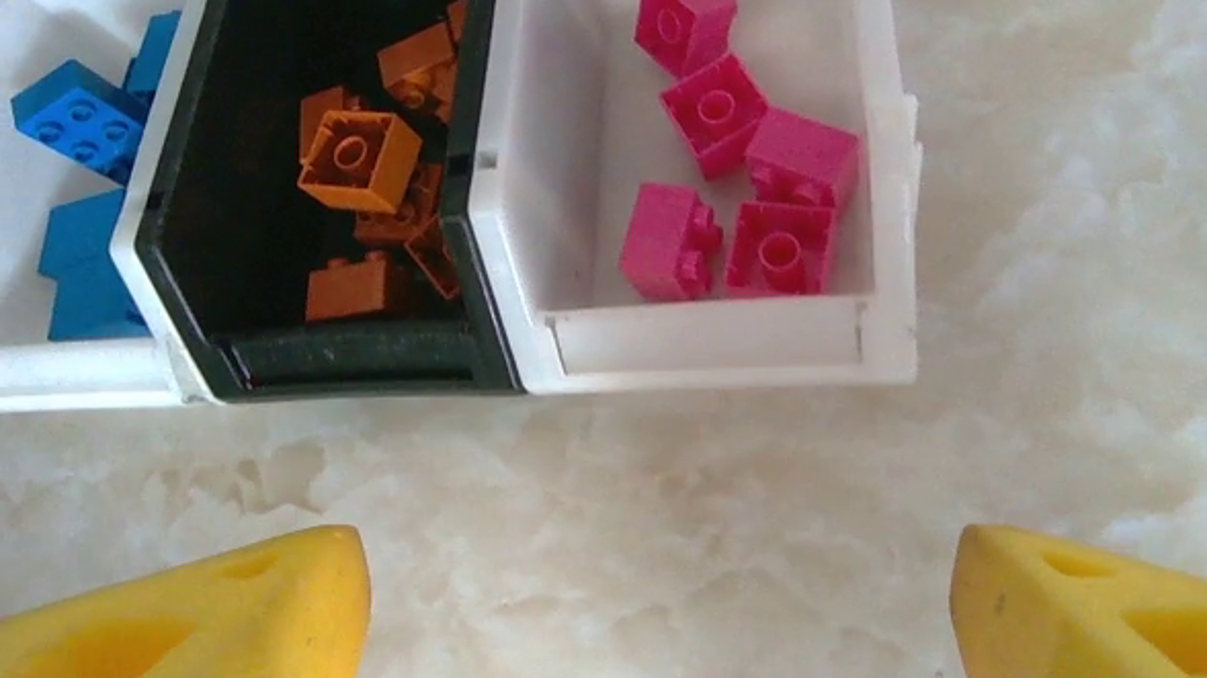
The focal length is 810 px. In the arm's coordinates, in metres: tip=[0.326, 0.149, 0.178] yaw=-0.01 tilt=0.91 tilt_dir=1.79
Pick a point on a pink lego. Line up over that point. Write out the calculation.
Pink lego: at (685, 9)
Where the gripper would land: (817, 600)
Gap right in the picture: about -0.026 m
Gap up in the picture: about 0.198 m
Picture right, in the arm's axes = (cos(yaw), sin(yaw)) = (cos(-0.01), sin(-0.01)) = (1.000, -0.010)
Picture up, in the arm's axes = (-sin(yaw), cos(yaw)) = (0.010, 1.000)
Move = gap right * picture right + gap up * picture up = -0.026 * (1.000, -0.010) + 0.198 * (0.010, 1.000) = (-0.024, 0.198) m
New position = tip + move = (0.326, 0.149) + (-0.024, 0.198) = (0.302, 0.347) m
Distance to move = sqrt((-0.024)^2 + 0.198^2) = 0.199 m
Lined up before moving (within 0.02 m)? 0.199 >= 0.02, so no
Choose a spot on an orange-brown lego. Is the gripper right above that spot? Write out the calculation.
Orange-brown lego: at (361, 156)
Where the gripper would land: (817, 600)
Gap right in the picture: about -0.141 m
Gap up in the picture: about 0.147 m
Picture right, in the arm's axes = (cos(yaw), sin(yaw)) = (cos(-0.01), sin(-0.01)) = (1.000, -0.010)
Picture up, in the arm's axes = (-sin(yaw), cos(yaw)) = (0.010, 1.000)
Move = gap right * picture right + gap up * picture up = -0.141 * (1.000, -0.010) + 0.147 * (0.010, 1.000) = (-0.140, 0.148) m
New position = tip + move = (0.326, 0.149) + (-0.140, 0.148) = (0.186, 0.297) m
Distance to move = sqrt((-0.140)^2 + 0.148^2) = 0.204 m
Lined up (within 0.02 m)? 0.204 >= 0.02, so no
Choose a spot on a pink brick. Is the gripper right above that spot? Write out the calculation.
Pink brick: at (718, 105)
Where the gripper would land: (817, 600)
Gap right in the picture: about -0.019 m
Gap up in the picture: about 0.164 m
Picture right, in the arm's axes = (cos(yaw), sin(yaw)) = (cos(-0.01), sin(-0.01)) = (1.000, -0.010)
Picture up, in the arm's axes = (-sin(yaw), cos(yaw)) = (0.010, 1.000)
Move = gap right * picture right + gap up * picture up = -0.019 * (1.000, -0.010) + 0.164 * (0.010, 1.000) = (-0.017, 0.164) m
New position = tip + move = (0.326, 0.149) + (-0.017, 0.164) = (0.309, 0.313) m
Distance to move = sqrt((-0.017)^2 + 0.164^2) = 0.165 m
Lined up (within 0.02 m)? 0.165 >= 0.02, so no
